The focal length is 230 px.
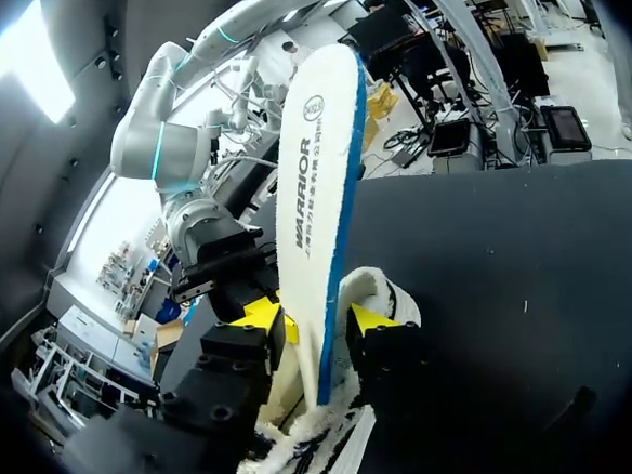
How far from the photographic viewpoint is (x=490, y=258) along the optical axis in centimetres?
14.6

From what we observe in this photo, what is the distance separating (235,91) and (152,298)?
13.880ft

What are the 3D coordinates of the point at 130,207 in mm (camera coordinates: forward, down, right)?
(3391, -524, -3669)

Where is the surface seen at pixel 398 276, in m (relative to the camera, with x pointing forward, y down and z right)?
(0.207, 0.038, 0.079)

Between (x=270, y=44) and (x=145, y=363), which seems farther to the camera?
(x=270, y=44)

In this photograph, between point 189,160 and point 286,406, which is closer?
point 286,406

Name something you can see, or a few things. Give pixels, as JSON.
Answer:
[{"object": "insole", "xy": [317, 185]}]

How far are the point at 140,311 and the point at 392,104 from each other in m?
5.49

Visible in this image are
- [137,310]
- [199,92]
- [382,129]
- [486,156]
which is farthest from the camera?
[199,92]

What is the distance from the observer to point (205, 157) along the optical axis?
0.30 meters

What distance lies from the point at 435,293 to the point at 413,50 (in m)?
1.61

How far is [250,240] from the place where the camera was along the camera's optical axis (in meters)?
0.23

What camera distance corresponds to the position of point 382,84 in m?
2.37

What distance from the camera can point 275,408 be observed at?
15.9cm

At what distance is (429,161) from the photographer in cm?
137.7

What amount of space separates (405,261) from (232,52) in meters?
6.00

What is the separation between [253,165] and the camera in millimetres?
1263

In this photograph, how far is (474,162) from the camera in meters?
0.76
